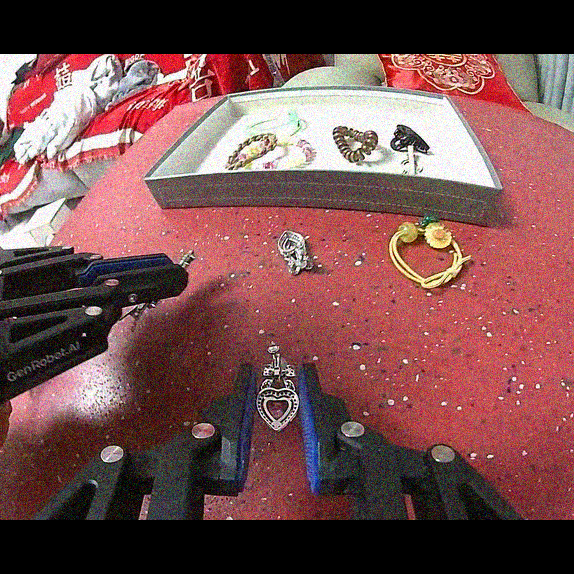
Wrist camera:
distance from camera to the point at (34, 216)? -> 120.3 centimetres
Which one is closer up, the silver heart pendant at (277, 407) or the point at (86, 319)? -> The point at (86, 319)
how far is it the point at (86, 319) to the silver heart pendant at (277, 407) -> 8.6 centimetres
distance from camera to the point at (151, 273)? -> 14.8 centimetres
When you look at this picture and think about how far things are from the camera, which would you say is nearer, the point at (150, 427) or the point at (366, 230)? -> The point at (150, 427)
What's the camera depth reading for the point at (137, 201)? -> 28.7 centimetres
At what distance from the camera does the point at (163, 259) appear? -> 16.7 centimetres
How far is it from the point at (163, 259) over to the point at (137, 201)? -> 16.7 centimetres
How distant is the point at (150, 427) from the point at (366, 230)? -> 19.0 centimetres
